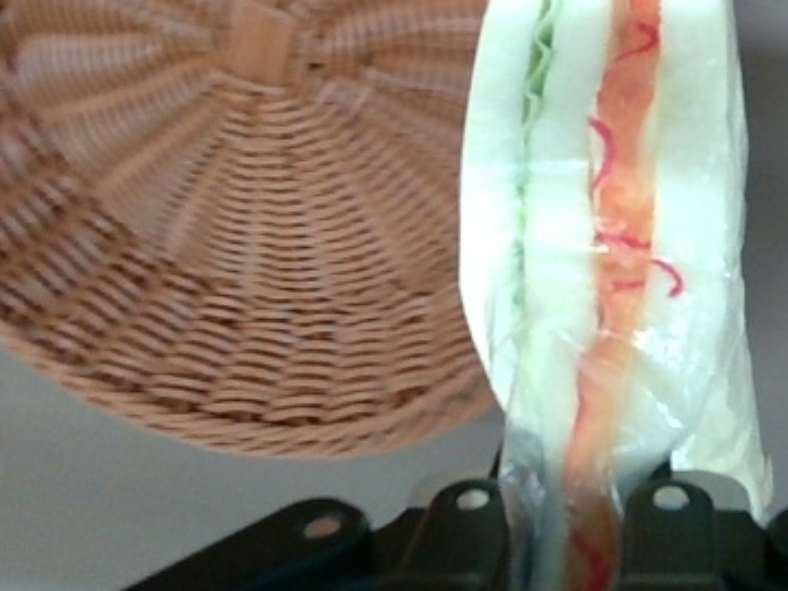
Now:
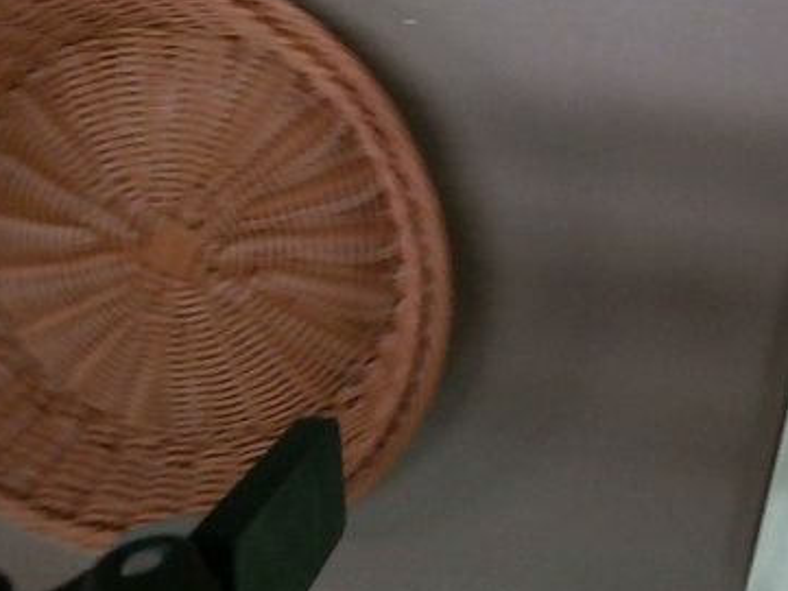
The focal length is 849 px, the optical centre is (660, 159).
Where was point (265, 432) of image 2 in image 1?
[416, 286]
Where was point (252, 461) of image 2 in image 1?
[405, 324]
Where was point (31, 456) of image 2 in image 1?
[135, 339]
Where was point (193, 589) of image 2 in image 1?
on the gripper
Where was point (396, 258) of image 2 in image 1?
hidden
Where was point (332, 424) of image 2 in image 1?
on the gripper
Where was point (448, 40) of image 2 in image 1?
out of view
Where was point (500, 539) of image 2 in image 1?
hidden
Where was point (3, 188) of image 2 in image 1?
out of view
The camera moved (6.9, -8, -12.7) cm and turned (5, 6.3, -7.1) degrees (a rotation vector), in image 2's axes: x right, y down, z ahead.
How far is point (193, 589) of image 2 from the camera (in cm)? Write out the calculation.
Match in image 1: it moves with the camera, so can't triangulate
Estimated depth: about 9.9 cm
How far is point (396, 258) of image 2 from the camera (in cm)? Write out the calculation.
Match in image 1: hidden, so can't triangulate
Estimated depth: about 41.5 cm
